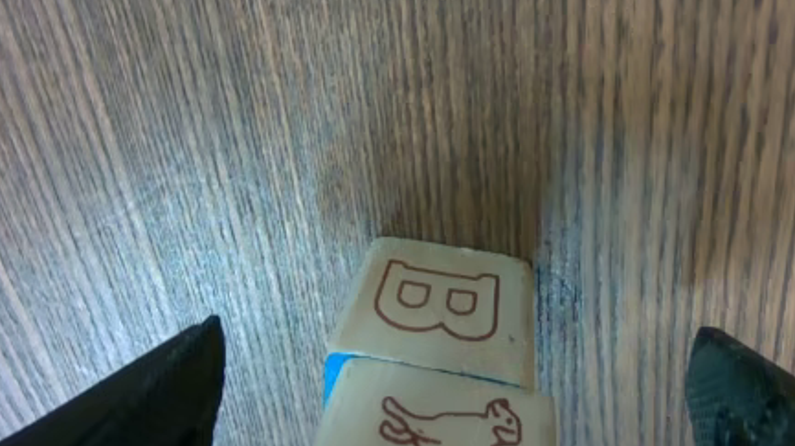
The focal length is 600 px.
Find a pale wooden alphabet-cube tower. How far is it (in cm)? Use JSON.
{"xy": [434, 406], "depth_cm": 7.7}
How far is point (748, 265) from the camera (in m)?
0.104
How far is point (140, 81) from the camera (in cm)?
10.3
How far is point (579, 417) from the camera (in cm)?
12.2
